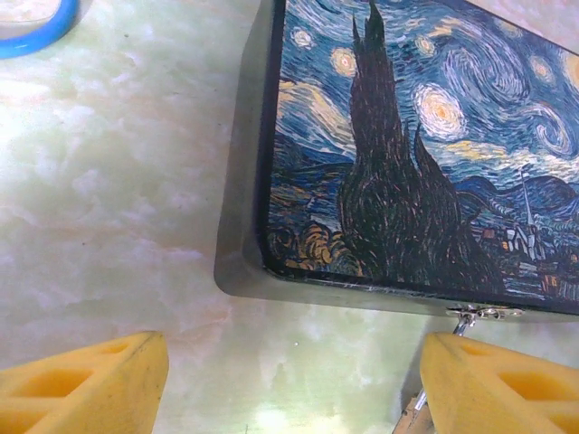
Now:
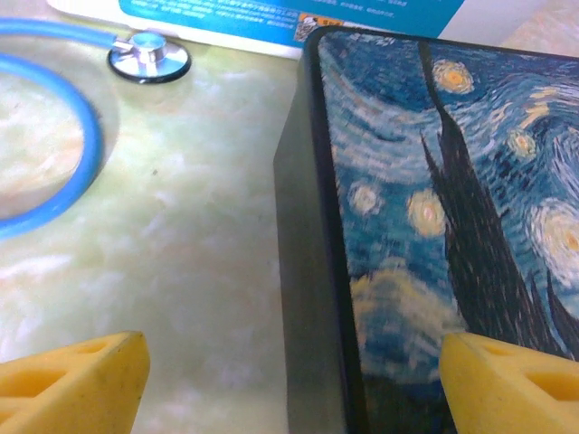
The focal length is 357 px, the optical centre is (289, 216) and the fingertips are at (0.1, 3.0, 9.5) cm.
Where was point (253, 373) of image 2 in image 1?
[199, 201]
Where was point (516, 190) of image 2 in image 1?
[412, 70]
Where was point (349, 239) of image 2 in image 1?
[285, 57]
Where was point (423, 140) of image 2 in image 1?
[354, 19]
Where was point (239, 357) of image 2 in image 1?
[188, 188]
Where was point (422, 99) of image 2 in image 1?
out of view
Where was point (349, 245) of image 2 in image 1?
[284, 60]
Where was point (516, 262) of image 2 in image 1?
[398, 110]
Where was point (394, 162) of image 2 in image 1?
[329, 24]
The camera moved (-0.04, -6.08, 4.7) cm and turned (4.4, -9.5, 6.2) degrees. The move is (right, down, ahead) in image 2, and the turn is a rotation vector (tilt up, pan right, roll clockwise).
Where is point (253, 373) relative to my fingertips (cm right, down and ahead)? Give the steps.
Same point in image 1: (199, 201)
Lens distortion: small
With the camera's turn undone = (199, 201) rotated by (-4.4, 9.5, -6.2) degrees = (260, 235)
Parallax in y = 235 − 373 = -138 px
Pixels from centre = 235 − 216 = 19 px
Depth = (focal length × move down − pixels from centre × move ahead) ÷ parallax = (357 × (-6.08) − 19 × 4.7) ÷ (-138) = (-2170.56 − 89.3) ÷ (-138) = -2259.86 ÷ (-138) = 16.4 cm
Right of the camera = (x − centre x) × depth ÷ focal length = (253 − 289) × 16.4 ÷ 357 = -1.7 cm
Down from the camera = (y − centre y) × depth ÷ focal length = (373 − 216) × 16.4 ÷ 357 = 7.2 cm
From the fingertips = (right, down, depth) − fingertips = (-1.7, 7.2, 16.4) − (0.1, 3.0, 9.5) = (-1.8, 4.2, 6.9) cm
Between the fingers? no
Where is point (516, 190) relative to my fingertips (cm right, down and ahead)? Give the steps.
Same point in image 1: (412, 70)
Lens distortion: small
With the camera's turn undone = (412, 70) rotated by (-4.4, 9.5, -6.2) degrees = (461, 76)
Parallax in y = 76 − 190 = -114 px
Pixels from centre = 76 − 216 = -140 px
Depth = (focal length × move down − pixels from centre × move ahead) ÷ parallax = (357 × (-6.08) − (-140) × 4.7) ÷ (-114) = (-2170.56 − (-658)) ÷ (-114) = -1512.56 ÷ (-114) = 13.3 cm
Right of the camera = (x − centre x) × depth ÷ focal length = (516 − 289) × 13.3 ÷ 357 = 8.5 cm
Down from the camera = (y − centre y) × depth ÷ focal length = (190 − 216) × 13.3 ÷ 357 = -1.0 cm
From the fingertips = (right, down, depth) − fingertips = (8.5, -1.0, 13.3) − (0.1, 3.0, 9.5) = (8.4, -4.0, 3.8) cm
Between the fingers? no
